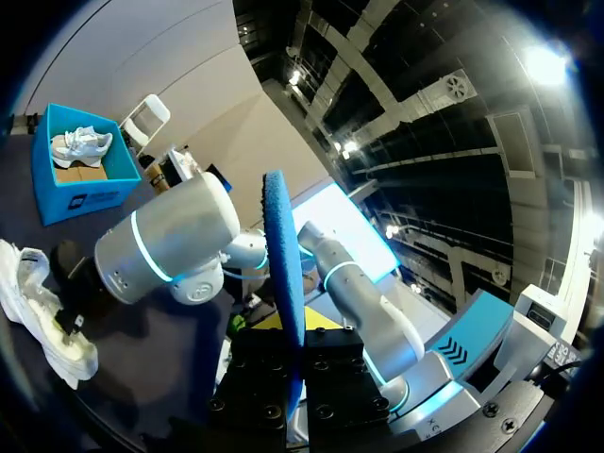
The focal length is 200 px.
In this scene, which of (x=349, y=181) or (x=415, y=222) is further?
(x=349, y=181)

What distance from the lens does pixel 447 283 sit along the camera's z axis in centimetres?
528.3

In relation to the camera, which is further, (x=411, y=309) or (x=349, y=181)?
(x=349, y=181)

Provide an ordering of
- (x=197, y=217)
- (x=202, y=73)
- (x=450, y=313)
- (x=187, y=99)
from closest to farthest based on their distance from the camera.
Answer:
(x=197, y=217)
(x=202, y=73)
(x=187, y=99)
(x=450, y=313)

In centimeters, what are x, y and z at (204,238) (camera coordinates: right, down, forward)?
(-10.3, 0.8, 19.8)

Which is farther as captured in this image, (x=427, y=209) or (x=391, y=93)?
(x=427, y=209)

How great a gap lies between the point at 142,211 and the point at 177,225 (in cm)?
5.4

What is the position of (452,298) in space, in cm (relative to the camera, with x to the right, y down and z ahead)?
(544.7, 242.2, 532.8)

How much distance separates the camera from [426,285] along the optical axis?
20.512 ft

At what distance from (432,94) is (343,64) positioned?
2.281 m

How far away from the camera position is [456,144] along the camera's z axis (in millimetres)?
2857

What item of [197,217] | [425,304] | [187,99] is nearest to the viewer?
[197,217]

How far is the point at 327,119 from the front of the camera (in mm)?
5702

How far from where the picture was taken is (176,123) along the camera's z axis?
1.819 metres

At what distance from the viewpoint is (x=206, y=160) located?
2.158 metres

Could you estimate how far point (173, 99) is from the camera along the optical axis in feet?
5.052

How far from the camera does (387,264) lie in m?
1.552

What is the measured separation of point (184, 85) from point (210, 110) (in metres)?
0.529

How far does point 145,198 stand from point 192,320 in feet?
1.824

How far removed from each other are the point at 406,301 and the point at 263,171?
2.596 m

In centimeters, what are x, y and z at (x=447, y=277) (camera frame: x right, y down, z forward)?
(495.3, 157.4, 525.4)

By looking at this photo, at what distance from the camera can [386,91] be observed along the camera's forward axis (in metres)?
3.262

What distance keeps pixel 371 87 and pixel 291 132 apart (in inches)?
119.15
